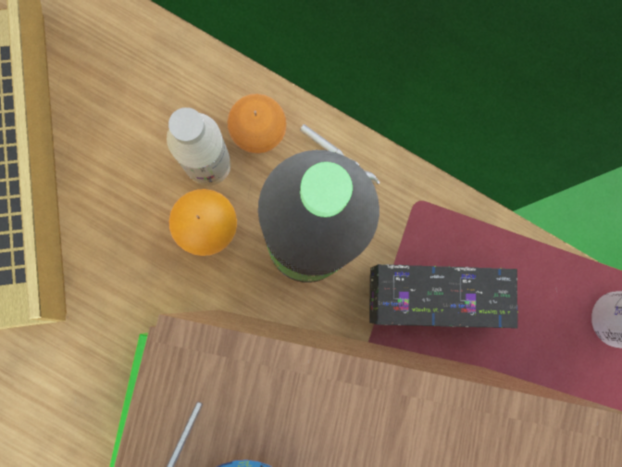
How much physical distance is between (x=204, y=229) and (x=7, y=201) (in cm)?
22.4

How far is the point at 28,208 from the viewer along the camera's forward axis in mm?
420

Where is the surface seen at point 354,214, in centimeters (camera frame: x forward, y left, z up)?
(37.4, -2.8, 1.2)

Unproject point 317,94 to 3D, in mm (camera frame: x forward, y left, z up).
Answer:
(1426, -15, 346)

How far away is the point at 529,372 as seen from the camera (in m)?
0.64

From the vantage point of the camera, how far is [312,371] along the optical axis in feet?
1.10

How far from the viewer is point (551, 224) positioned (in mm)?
1529

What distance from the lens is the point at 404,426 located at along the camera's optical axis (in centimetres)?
33.5

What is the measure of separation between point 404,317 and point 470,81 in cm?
55.5

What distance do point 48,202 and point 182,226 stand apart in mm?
123

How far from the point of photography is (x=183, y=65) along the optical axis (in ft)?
2.18

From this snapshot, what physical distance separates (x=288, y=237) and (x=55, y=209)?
340mm

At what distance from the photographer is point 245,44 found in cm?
138.5

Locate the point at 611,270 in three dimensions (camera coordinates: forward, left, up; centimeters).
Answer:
(65.5, -34.8, -4.2)

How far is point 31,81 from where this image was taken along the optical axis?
485mm

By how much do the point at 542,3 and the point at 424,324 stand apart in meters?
0.44

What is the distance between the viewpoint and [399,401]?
0.34 metres

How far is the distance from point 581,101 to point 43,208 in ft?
2.47
